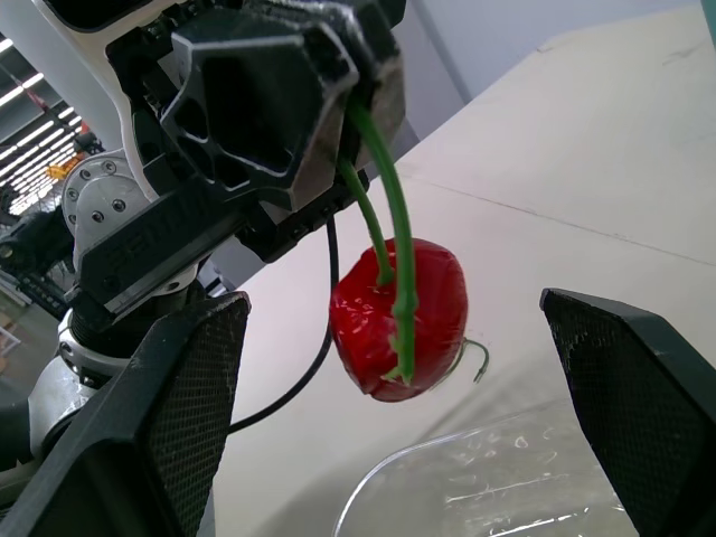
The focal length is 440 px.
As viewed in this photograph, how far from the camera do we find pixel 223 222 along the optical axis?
13.0 centimetres

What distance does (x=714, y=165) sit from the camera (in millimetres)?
335

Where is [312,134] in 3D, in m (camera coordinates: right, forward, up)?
(-0.007, 0.066, 0.021)

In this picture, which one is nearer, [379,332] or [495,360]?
[379,332]

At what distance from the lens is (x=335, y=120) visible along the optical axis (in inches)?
2.60

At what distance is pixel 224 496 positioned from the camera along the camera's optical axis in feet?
1.24

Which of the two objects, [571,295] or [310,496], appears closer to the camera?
[571,295]

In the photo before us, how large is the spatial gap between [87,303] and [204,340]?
92 millimetres

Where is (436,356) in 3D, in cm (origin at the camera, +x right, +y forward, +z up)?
(1.5, 8.6, -1.7)

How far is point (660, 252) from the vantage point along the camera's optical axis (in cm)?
30.4

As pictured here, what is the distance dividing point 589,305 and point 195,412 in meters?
0.07

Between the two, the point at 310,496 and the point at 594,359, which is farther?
the point at 310,496

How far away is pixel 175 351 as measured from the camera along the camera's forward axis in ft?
0.22

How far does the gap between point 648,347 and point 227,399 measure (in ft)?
0.24

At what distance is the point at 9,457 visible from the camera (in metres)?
0.25

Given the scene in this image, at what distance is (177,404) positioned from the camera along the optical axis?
0.06 meters

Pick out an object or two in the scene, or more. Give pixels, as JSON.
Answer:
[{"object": "red cherry", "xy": [424, 303]}]

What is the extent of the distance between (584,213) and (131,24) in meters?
0.37
